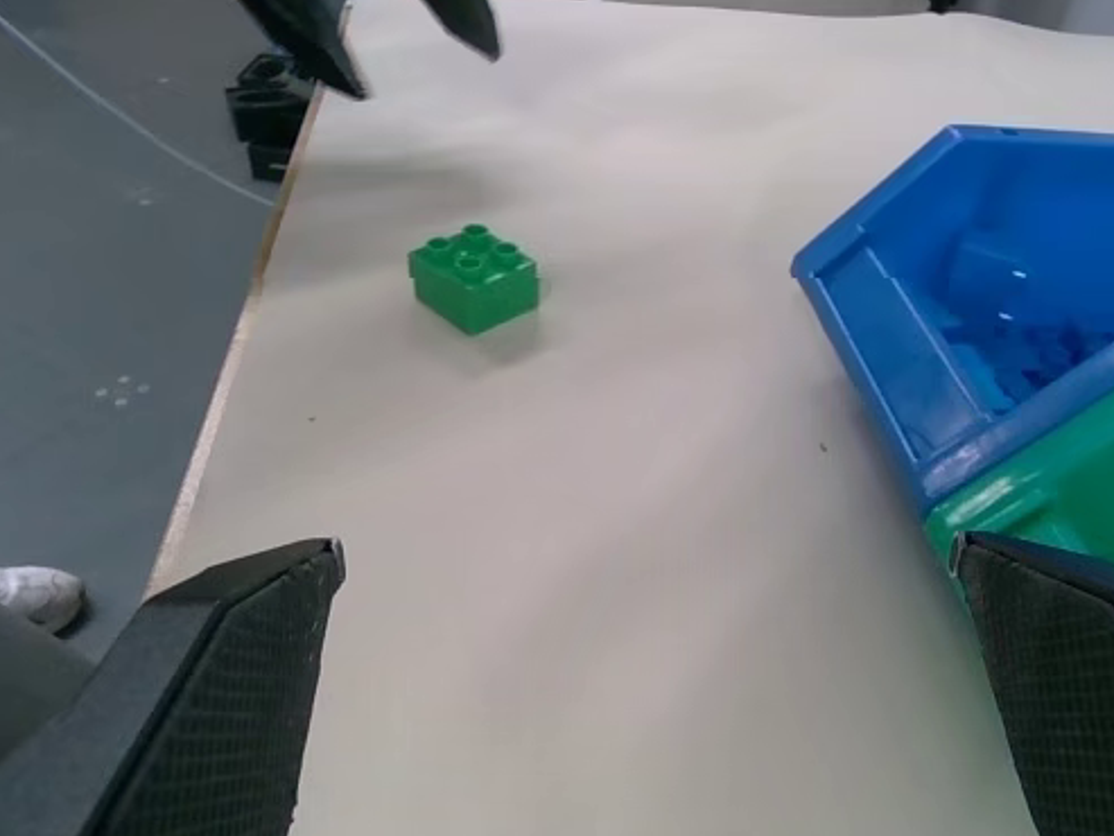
breadth of the green brick at (475, 276) ... 4.1 centimeters.
depth at the green brick at (475, 276) ... 29.2 centimeters.
